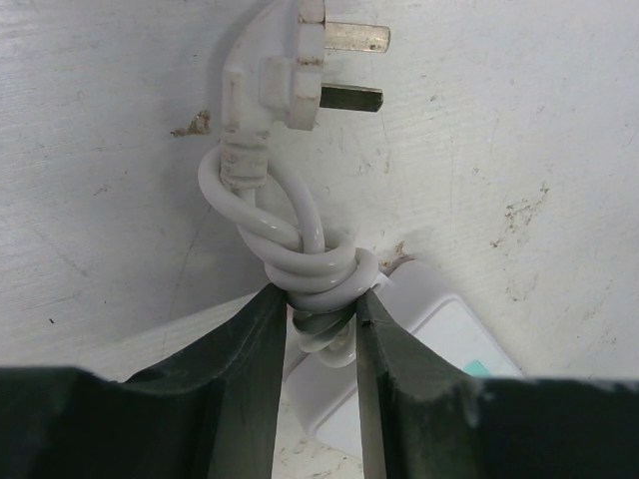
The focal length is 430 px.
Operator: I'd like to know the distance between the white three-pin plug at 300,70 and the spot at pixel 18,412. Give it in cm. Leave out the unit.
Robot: 8.8
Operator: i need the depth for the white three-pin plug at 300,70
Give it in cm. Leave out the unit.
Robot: 10.1
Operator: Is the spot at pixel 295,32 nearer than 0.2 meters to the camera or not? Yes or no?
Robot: yes
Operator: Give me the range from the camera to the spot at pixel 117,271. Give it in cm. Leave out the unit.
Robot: 13.2
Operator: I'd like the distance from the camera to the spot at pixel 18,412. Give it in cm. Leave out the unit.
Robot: 3.2
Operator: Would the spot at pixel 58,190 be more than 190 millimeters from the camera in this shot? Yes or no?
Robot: no
